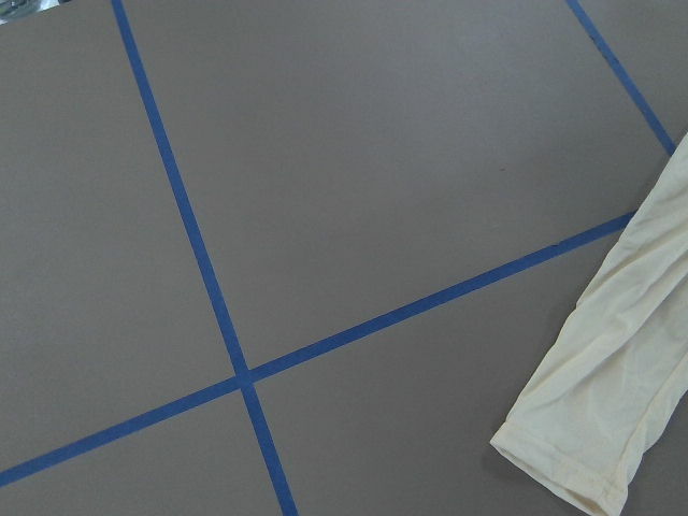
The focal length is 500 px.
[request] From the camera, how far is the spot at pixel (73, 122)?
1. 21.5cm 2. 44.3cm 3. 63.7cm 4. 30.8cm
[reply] 2
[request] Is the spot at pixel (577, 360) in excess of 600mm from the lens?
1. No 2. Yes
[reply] 1
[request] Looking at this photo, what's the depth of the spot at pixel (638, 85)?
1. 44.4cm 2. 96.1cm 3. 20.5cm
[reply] 1
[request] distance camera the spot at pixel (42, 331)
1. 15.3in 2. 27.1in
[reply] 1
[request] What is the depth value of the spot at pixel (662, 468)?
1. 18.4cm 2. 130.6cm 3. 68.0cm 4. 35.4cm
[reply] 4
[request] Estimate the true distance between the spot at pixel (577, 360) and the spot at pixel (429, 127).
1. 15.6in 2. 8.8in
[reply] 2
